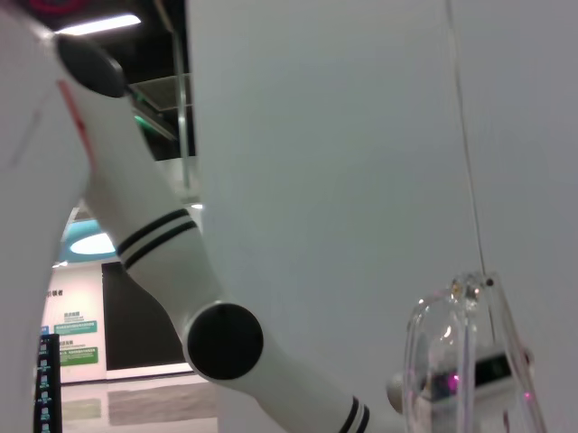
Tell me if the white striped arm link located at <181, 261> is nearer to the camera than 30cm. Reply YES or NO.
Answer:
NO
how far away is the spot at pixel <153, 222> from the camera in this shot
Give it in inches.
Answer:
17.0in
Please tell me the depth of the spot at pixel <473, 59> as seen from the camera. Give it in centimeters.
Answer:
74.8cm
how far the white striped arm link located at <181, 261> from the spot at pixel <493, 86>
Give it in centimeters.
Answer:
51.2cm
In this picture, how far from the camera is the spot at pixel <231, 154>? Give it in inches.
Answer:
31.8in
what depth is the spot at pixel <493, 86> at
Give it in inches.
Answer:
29.0in
